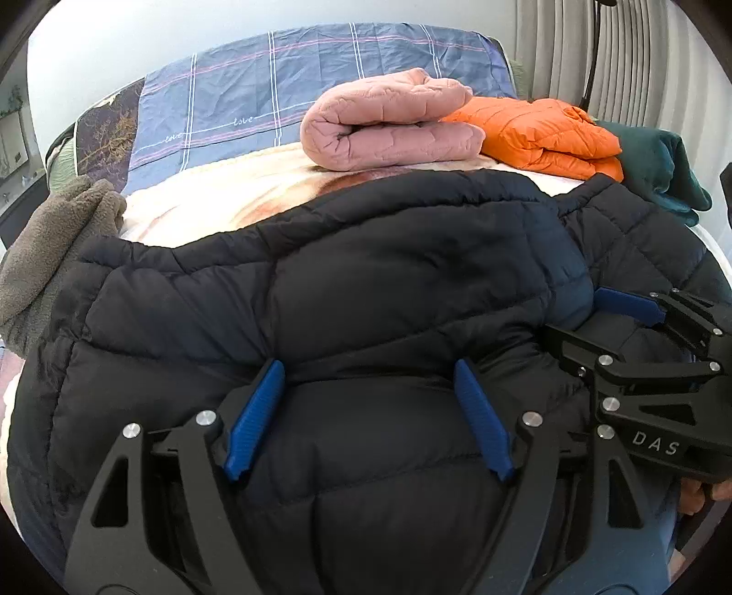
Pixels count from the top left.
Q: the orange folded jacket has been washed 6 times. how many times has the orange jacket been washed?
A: it's been washed 6 times.
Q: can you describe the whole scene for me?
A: black grippers with blue pads are holding up a puffy black quilted garment in the foreground. behind it is a bed with a light-coloured blanket, where folded pink, orange and dark green items sit in a row and a fuzzy grey-brown one lies off to the left. the headboard area is draped with a blue patterned cloth, and there's a pale curtain at the back right.
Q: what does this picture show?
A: a black puffer garment being held by black grippers with blue pads over a bed that has several folded soft items on it.
Q: Along the camera's viewing axis, how much farther is the bed @ column 183, row 215 than the black puffer jacket @ column 389, row 275? I need it in m. Leave out the unit.
A: 0.154
